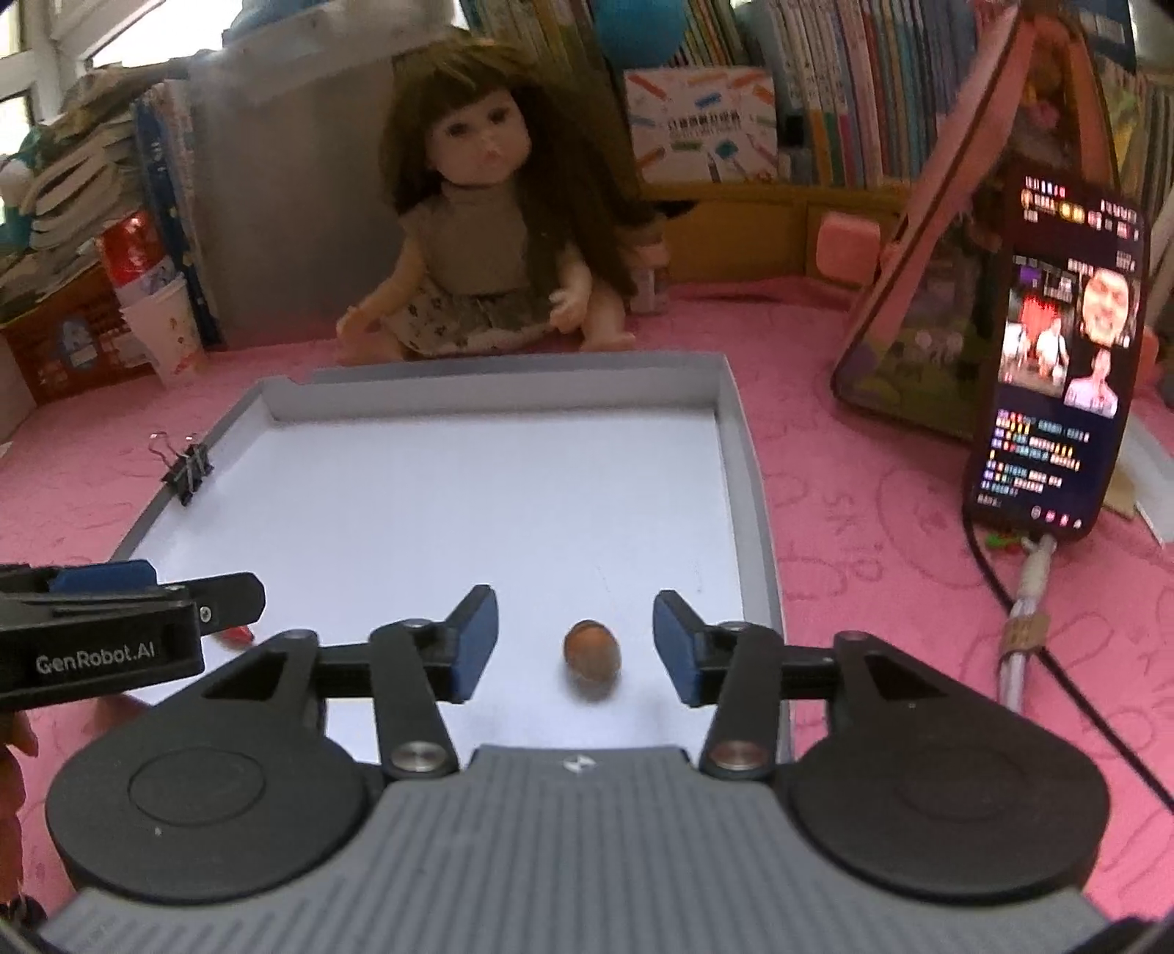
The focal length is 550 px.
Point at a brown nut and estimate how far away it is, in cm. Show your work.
Location: (593, 652)
Edges: (563, 652), (619, 652)
Size in the image = 619 - 563 = 56 px
Real size ≈ 1.9 cm
Distance from the camera = focal length * real size / size in the image = 550 * 1.9 / 56 = 18.7 cm
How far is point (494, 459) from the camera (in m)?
0.284
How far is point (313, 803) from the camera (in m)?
0.045
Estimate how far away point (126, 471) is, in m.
0.322
